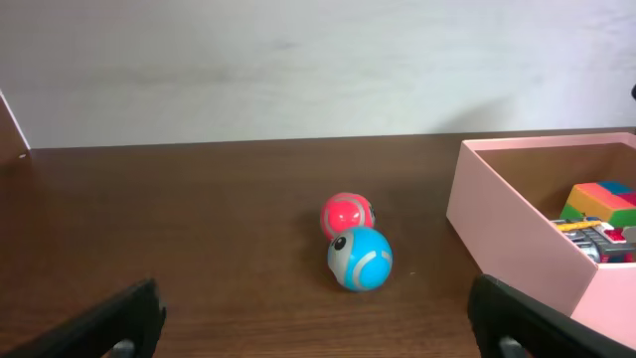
1. Any idea how wide the blue ball at (361, 254) is?
A) 2.5 centimeters B) 5.6 centimeters C) 8.4 centimeters D) 3.8 centimeters
B)
2. How far does the camera sit from the multicoloured cube at (603, 199)?
A) 95.7 centimeters B) 56.7 centimeters C) 33.6 centimeters D) 161.7 centimeters
C)
3. depth from camera for the red ball at (348, 213)
A) 205.6 centimeters B) 111.6 centimeters C) 60.6 centimeters D) 32.9 centimeters
D)
4. Estimate how far from the lens the blue ball at (361, 254) is.
A) 12.3 centimeters B) 18.4 centimeters C) 27.6 centimeters
C)
